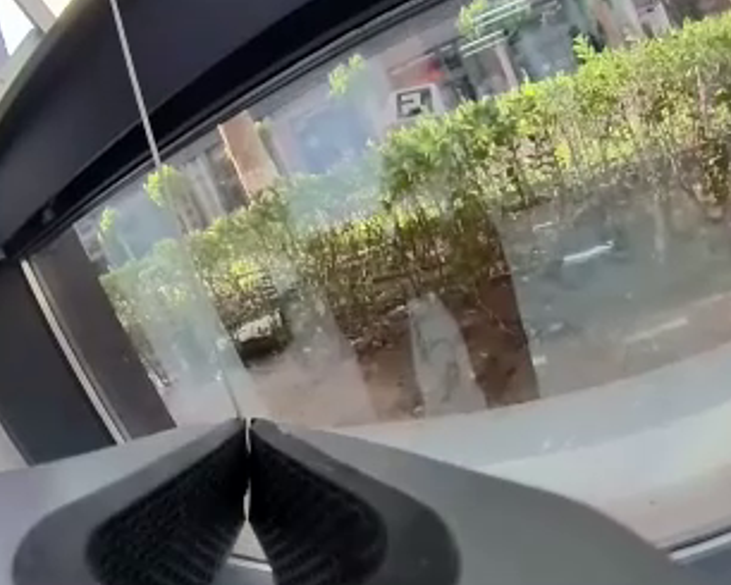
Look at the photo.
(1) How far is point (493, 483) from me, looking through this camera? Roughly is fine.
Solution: 80 mm
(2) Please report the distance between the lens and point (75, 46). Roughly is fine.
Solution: 140 mm
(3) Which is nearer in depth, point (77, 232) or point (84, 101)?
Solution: point (84, 101)
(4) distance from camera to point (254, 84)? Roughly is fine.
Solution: 212 mm
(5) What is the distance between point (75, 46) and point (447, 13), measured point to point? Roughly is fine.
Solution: 244 mm
